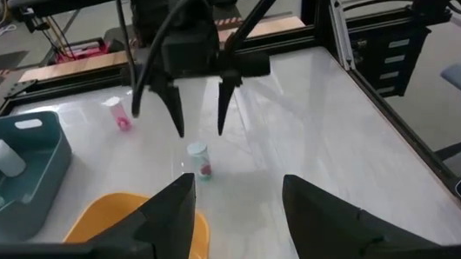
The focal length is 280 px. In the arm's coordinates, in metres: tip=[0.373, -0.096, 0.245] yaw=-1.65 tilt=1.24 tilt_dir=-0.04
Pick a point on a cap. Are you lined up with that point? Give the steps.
Cap: pixel (197, 151)
Going straight down, the gripper lands: below the image
Gap right in the image ≈ -0.053 m
Gap up in the image ≈ 0.202 m
Image right, in the arm's axes = (cos(yaw), sin(yaw)) = (cos(-1.65), sin(-1.65)) = (-0.079, -0.997)
Image up, in the arm's axes = (-sin(yaw), cos(yaw)) = (0.997, -0.079)
Move = gap right × image right + gap up × image up = -0.053 × (-0.079, -0.997) + 0.202 × (0.997, -0.079) = (0.206, 0.037) m
Goal = tip + move = (0.373, -0.096) + (0.206, 0.037) = (0.579, -0.059) m
Length of the move = √(0.206² + 0.037²) = 0.209 m
Lined up (within 0.02 m)? 0.209 ≥ 0.02, so no
